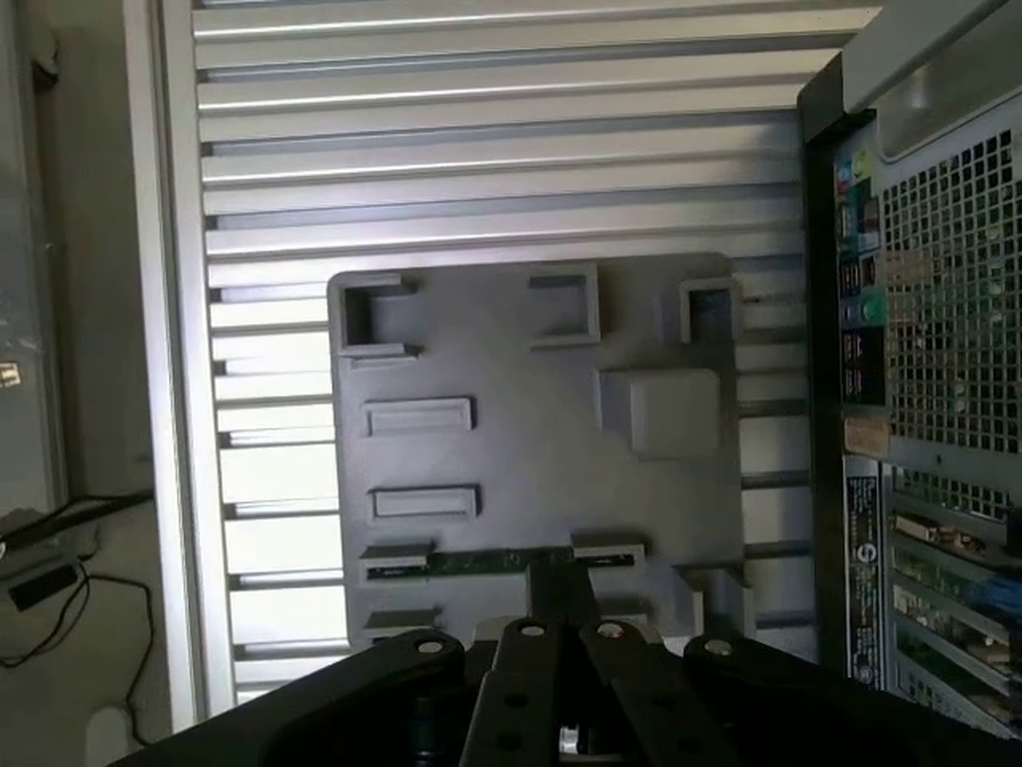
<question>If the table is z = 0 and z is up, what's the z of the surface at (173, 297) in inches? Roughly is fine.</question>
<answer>0 in.</answer>
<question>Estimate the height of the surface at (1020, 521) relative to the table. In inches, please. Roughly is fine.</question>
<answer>5 in.</answer>
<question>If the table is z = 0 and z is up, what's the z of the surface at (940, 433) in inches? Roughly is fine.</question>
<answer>3 in.</answer>
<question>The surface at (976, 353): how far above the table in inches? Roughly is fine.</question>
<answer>4 in.</answer>
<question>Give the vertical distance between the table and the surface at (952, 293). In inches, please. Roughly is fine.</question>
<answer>4 in.</answer>
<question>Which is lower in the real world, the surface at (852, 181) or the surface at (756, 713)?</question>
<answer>The surface at (852, 181).</answer>
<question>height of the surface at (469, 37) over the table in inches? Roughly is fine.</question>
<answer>0 in.</answer>
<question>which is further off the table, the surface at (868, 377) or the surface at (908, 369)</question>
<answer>The surface at (908, 369).</answer>
